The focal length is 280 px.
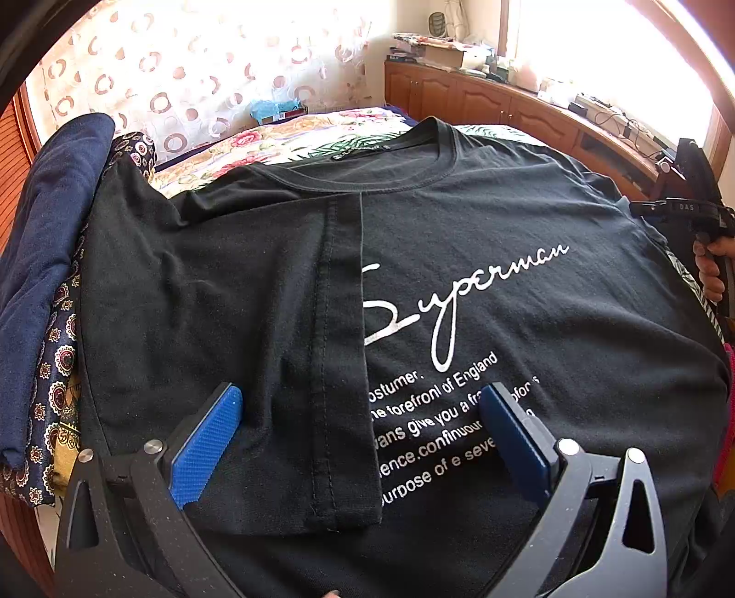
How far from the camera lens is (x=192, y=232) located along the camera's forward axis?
163 mm

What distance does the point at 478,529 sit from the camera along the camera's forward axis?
7.2 cm

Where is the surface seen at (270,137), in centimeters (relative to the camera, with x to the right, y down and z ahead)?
(-36.3, -68.3, 94.2)

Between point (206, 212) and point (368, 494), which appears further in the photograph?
point (206, 212)

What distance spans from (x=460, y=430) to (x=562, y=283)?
0.113m

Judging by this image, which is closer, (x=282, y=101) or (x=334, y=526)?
(x=334, y=526)

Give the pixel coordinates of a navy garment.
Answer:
[50, 239]

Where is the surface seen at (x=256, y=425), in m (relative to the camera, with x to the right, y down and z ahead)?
(-0.039, 0.044, 0.095)

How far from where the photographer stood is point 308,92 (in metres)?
1.414

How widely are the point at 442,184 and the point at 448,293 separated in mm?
111

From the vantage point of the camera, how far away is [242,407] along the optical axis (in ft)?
0.327

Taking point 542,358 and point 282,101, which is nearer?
point 542,358

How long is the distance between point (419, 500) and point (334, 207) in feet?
0.537

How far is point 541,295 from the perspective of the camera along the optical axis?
134 mm

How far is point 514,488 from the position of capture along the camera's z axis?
0.261 ft

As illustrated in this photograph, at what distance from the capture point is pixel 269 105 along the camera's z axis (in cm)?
133.1

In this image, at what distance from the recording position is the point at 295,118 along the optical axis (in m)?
1.052

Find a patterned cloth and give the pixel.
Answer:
[60, 359]

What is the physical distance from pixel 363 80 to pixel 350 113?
2.513 ft

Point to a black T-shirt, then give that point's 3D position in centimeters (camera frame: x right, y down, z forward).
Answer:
[483,239], at (7.6, -4.3, 16.1)
